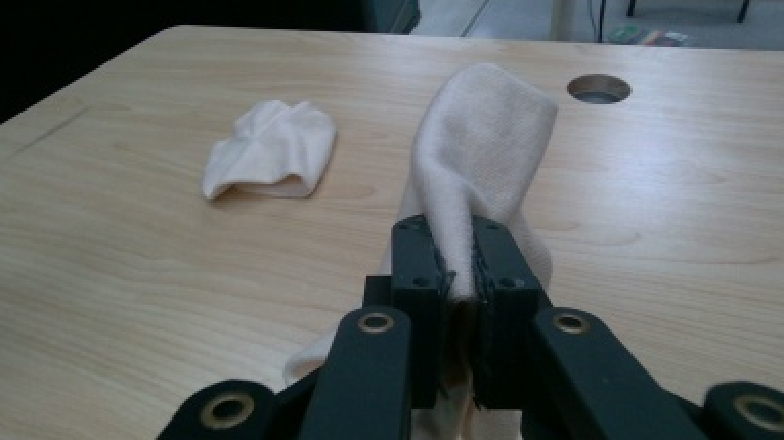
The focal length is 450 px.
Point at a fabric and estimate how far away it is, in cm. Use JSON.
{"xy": [269, 162], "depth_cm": 31.1}
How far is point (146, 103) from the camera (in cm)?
44.2
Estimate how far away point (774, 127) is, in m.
0.30
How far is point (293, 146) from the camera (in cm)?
31.4
